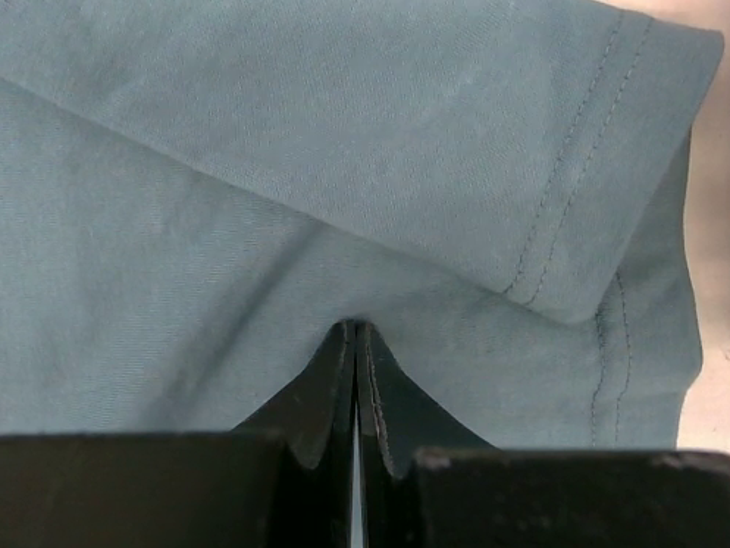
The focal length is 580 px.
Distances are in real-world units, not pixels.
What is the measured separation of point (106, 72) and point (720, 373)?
0.598 feet

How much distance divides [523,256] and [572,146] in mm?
29

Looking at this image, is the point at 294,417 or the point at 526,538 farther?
the point at 294,417

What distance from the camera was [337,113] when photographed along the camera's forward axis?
0.463 ft

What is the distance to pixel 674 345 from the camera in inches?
6.22

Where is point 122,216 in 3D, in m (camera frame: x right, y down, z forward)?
(-0.063, -0.015, 0.150)

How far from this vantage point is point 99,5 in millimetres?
133

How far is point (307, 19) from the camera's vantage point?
134 millimetres

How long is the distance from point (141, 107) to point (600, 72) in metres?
0.111

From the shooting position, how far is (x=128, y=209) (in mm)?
150

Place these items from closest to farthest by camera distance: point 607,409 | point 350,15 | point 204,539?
point 204,539
point 350,15
point 607,409

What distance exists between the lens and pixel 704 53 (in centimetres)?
13.4

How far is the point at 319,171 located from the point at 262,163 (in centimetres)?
1.5

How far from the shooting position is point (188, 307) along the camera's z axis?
6.01 inches

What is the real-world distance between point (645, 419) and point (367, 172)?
0.104m

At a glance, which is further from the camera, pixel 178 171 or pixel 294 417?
pixel 178 171

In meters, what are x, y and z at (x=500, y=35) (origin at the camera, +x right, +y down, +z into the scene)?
(0.032, -0.056, 0.136)

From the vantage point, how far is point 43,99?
0.471ft

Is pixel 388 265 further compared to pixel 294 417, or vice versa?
pixel 388 265

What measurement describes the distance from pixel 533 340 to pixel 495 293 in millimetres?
17

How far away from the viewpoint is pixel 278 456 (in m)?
0.036

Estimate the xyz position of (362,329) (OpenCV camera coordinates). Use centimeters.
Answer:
(-0.1, 1.3, 13.8)

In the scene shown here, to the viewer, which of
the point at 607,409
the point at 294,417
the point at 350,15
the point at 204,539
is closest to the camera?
the point at 204,539
